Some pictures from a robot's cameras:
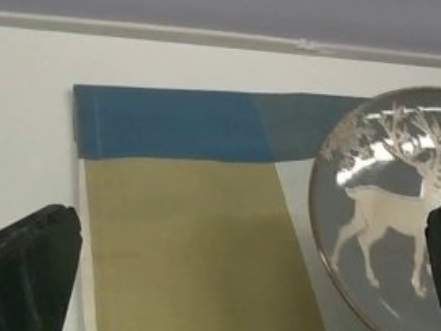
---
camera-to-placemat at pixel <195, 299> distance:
0.495 m
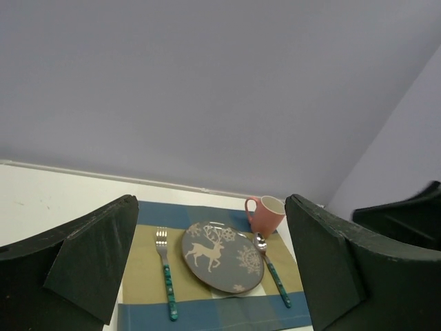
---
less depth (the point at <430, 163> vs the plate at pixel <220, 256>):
The plate at pixel <220, 256>
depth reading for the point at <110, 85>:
0.642 m
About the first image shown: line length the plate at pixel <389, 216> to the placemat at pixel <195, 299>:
0.164 m
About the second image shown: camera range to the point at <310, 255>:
0.113 m
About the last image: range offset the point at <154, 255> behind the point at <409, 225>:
0.296 m
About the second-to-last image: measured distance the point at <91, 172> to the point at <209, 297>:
0.149 m
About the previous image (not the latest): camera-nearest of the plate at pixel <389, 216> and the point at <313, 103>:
The plate at pixel <389, 216>
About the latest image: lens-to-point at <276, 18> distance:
0.653 m
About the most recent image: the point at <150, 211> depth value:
0.692 m
